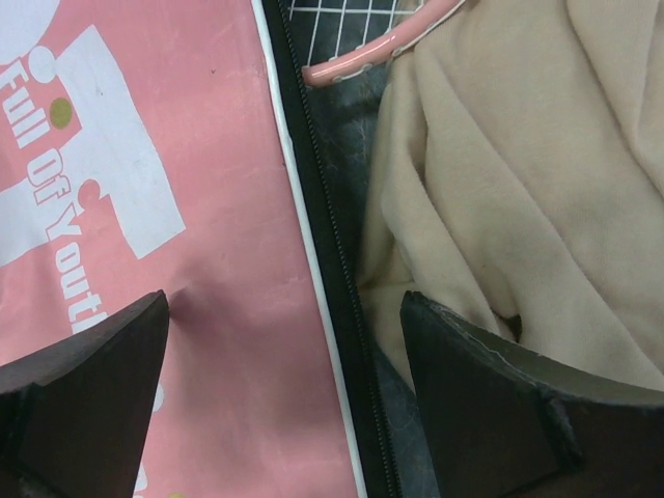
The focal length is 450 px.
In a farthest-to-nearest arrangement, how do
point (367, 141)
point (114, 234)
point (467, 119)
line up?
point (367, 141) > point (114, 234) > point (467, 119)

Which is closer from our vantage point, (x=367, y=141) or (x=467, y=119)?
(x=467, y=119)

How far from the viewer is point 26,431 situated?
64 millimetres

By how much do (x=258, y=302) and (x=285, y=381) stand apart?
0.090 ft

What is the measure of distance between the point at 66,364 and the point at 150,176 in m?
0.084

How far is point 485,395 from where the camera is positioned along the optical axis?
0.293 feet

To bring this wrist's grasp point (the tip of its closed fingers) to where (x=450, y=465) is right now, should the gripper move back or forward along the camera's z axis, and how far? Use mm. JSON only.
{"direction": "back", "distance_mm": 42}

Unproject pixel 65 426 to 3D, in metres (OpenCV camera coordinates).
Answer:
(-0.048, 0.032, 0.076)

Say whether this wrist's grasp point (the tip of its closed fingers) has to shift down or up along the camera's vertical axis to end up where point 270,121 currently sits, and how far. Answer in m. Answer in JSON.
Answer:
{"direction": "up", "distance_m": 0.057}

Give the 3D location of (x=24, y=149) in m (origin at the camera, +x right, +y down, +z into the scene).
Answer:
(-0.120, -0.039, 0.164)

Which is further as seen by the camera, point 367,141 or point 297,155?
point 367,141

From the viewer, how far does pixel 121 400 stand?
10.2 centimetres

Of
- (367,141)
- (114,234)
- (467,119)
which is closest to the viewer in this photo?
(467,119)

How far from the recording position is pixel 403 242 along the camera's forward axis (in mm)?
141

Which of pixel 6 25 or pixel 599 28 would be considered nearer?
pixel 599 28

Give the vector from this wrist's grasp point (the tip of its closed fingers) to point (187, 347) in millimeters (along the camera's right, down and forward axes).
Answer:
(-33, 16, 0)

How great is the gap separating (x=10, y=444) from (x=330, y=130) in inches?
5.87

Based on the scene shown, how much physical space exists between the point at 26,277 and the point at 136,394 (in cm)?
9.1

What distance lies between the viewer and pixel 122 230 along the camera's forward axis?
15.3 centimetres

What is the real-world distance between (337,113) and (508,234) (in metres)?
0.083

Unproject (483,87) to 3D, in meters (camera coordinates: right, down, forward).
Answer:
(0.044, -0.048, 0.137)

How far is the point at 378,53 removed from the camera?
140 mm

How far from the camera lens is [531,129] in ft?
0.444

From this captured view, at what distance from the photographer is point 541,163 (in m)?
0.135

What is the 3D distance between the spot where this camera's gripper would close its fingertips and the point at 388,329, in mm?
45

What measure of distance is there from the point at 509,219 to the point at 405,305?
41 mm

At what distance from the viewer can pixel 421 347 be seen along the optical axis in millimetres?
129
